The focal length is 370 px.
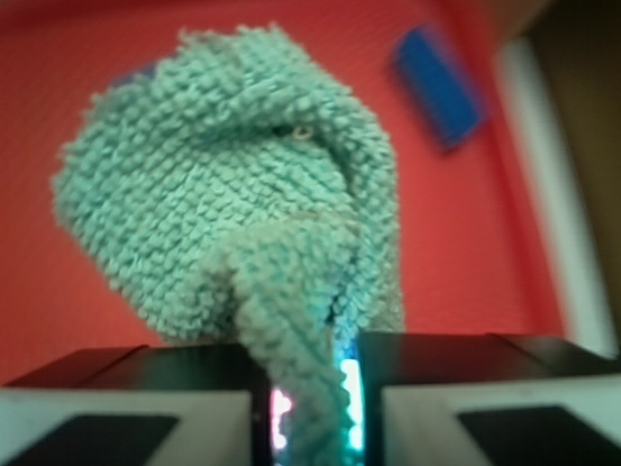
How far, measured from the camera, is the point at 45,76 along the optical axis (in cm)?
19.8

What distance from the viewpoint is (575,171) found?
25.5 centimetres

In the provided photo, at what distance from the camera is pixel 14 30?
0.199 metres

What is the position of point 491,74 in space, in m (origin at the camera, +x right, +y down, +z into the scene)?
(0.114, -0.100, 0.229)

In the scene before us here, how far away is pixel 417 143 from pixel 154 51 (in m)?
0.166

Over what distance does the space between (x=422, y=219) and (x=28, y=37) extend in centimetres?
25.8

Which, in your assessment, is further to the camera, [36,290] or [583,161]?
[583,161]

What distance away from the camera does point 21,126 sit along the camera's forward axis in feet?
0.629

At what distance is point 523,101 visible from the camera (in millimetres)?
254

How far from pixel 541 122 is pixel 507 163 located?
61mm

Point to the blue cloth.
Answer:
(231, 195)

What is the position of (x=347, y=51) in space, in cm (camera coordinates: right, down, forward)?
(2.3, -11.4, 23.0)

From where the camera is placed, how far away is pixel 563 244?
243mm

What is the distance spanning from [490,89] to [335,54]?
100mm

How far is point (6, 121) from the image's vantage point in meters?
0.191

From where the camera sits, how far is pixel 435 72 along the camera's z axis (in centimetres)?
22.4
